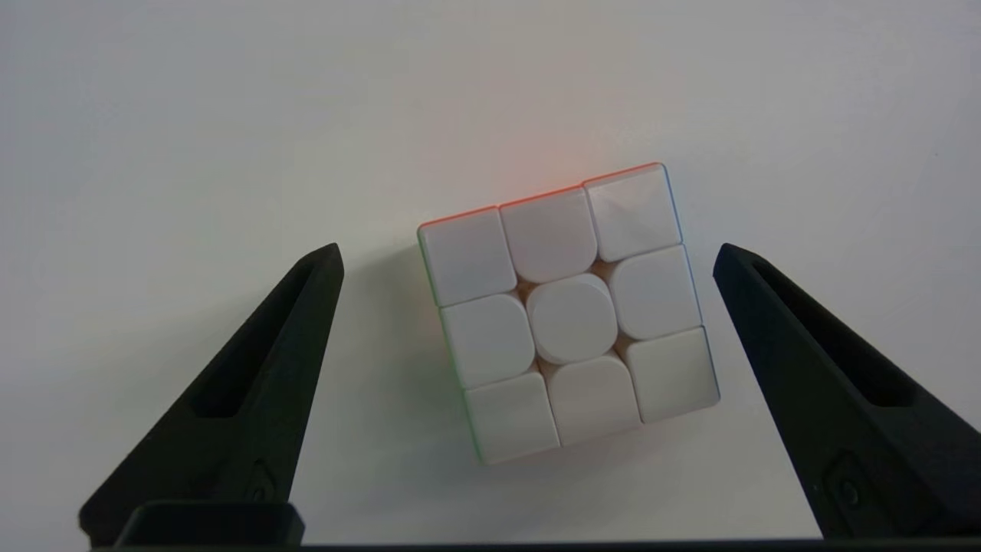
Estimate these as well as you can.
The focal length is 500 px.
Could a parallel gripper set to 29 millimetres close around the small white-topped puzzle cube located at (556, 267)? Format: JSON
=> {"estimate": false}
